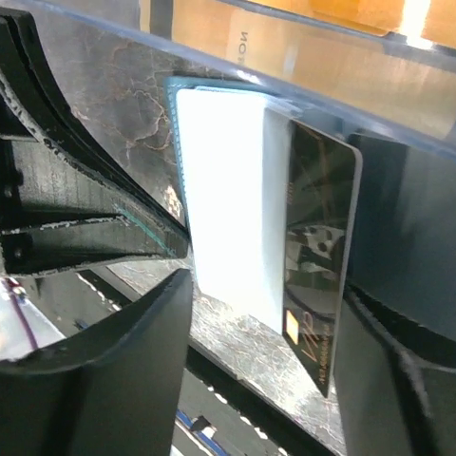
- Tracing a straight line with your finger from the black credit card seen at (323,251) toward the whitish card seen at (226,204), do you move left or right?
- left
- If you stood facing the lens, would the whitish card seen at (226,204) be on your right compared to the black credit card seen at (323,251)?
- yes
